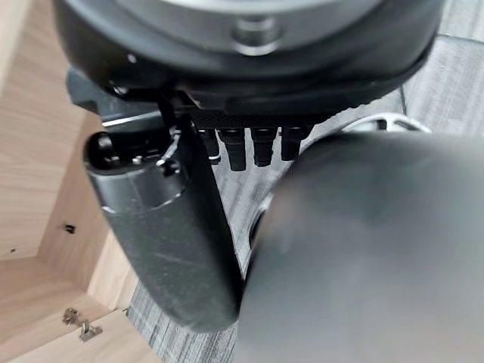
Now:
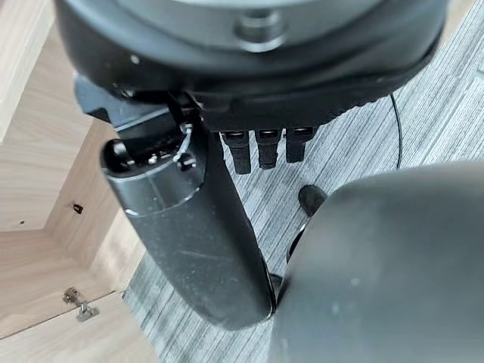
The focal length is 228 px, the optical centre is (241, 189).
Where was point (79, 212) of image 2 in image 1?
[72, 232]
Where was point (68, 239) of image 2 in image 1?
[63, 262]
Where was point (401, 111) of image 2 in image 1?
hidden
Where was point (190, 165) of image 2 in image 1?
moved
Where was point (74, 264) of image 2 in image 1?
[71, 286]
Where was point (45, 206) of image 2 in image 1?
[36, 231]
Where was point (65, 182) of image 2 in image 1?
[54, 204]
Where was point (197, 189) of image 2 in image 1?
moved
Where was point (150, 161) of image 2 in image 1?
moved
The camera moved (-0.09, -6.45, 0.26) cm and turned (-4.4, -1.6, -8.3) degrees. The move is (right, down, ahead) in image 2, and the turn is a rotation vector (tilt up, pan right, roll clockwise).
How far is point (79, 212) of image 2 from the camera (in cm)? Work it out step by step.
Match in image 1: (72, 232)
Lens distortion: small
With the camera's turn undone = (72, 232) rotated by (4.4, 1.6, 8.3) degrees = (80, 190)
Parallax in y = 190 - 212 = -22 px
Pixels from centre = 190 - 189 = 1 px
Depth = (focal length · move down - pixels from centre · move ahead) / parallax = (228 · (-6.45) - 1 · 0.26) / (-22) = (-1470.6 - 0.26) / (-22) = -1470.86 / (-22) = 66.9 cm
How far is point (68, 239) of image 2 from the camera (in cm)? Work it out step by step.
Match in image 1: (63, 262)
Lens distortion: small
With the camera's turn undone = (63, 262) rotated by (4.4, 1.6, 8.3) degrees = (69, 217)
Parallax in y = 217 - 239 = -22 px
Pixels from centre = 217 - 189 = 28 px
Depth = (focal length · move down - pixels from centre · move ahead) / parallax = (228 · (-6.45) - 28 · 0.26) / (-22) = (-1470.6 - 7.28) / (-22) = -1477.88 / (-22) = 67.2 cm
